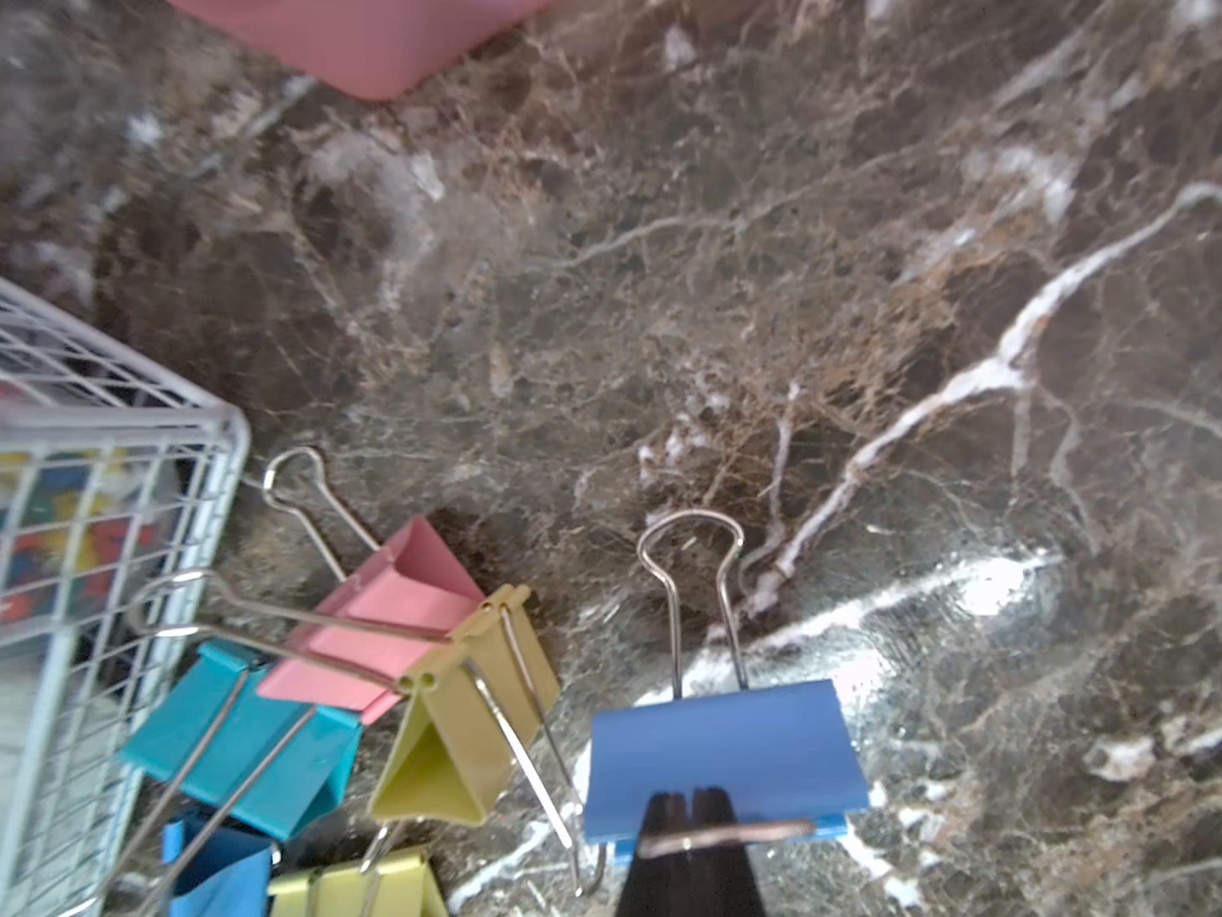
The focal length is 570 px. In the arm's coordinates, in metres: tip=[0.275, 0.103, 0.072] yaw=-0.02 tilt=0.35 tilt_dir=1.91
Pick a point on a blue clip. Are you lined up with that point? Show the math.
Blue clip: at (300, 787)
Spot straight below the gripper: (712, 665)
Gap right in the image ≈ -0.112 m
Gap up in the image ≈ -0.032 m
Image right, in the arm's axes = (cos(yaw), sin(yaw)) = (cos(-0.02), sin(-0.02)) = (1.000, -0.020)
Image up, in the arm's axes = (-sin(yaw), cos(yaw)) = (0.020, 1.000)
Move = gap right × image right + gap up × image up = -0.112 × (1.000, -0.020) + (-0.032) × (0.020, 1.000) = (-0.113, -0.030) m
Goal = tip + move = (0.275, 0.103) + (-0.113, -0.030) = (0.162, 0.073) m
Length of the move = √((-0.113)² + (-0.030)²) = 0.117 m
Lined up (within 0.02 m)? 0.117 ≥ 0.02, so no
